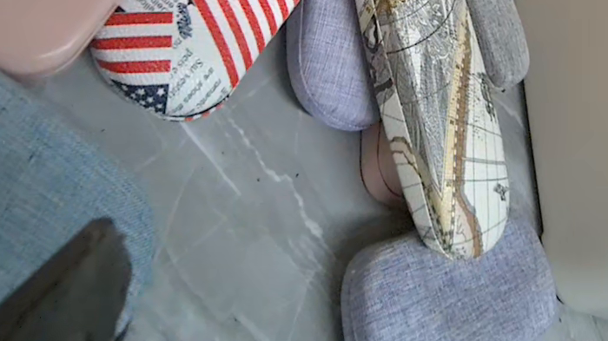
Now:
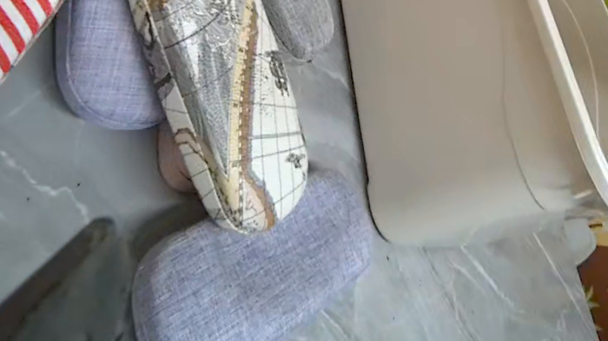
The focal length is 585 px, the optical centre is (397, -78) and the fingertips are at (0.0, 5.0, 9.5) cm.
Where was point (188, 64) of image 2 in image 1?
[411, 73]
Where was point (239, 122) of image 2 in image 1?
[455, 141]
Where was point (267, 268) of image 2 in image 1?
[463, 301]
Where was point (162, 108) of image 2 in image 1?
[379, 114]
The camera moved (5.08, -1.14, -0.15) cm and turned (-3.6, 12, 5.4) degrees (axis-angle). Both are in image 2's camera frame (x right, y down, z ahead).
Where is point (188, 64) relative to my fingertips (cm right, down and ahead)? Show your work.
Same point in image 1: (411, 73)
Lens distortion: small
With the camera's turn undone = (411, 73) rotated by (3.6, -12, -5.4) degrees = (301, 40)
Parallax in x = 301 - 188 = 113 px
Pixels from centre = 301 - 397 = -96 px
Depth = (focal length * move right - pixels from centre * move ahead) / parallax = (585 * 5.08 - (-96) * (-0.15)) / 113 = (2971.8 - 14.4) / 113 = 2957.4 / 113 = 26.2 cm
Right of the camera ~ -9.3 cm
Down from the camera ~ 6.0 cm
Offset = (right, down, depth) - fingertips = (-9.3, 6.0, 26.2) - (0.0, 5.0, 9.5) = (-9.3, 1.0, 16.7) cm
Is that point where the fingertips would close? no
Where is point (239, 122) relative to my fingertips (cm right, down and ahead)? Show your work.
Same point in image 1: (455, 141)
Lens distortion: small
With the camera's turn undone = (455, 141) rotated by (3.6, -12, -5.4) degrees = (350, 99)
Parallax in x = 350 - 239 = 111 px
Pixels from centre = 350 - 397 = -47 px
Depth = (focal length * move right - pixels from centre * move ahead) / parallax = (585 * 5.08 - (-47) * (-0.15)) / 111 = (2971.8 - 7.05) / 111 = 2964.75 / 111 = 26.7 cm
Right of the camera ~ -7.2 cm
Down from the camera ~ 8.6 cm
Offset = (right, down, depth) - fingertips = (-7.2, 8.6, 26.7) - (0.0, 5.0, 9.5) = (-7.2, 3.6, 17.2) cm
Is that point where the fingertips would close? no
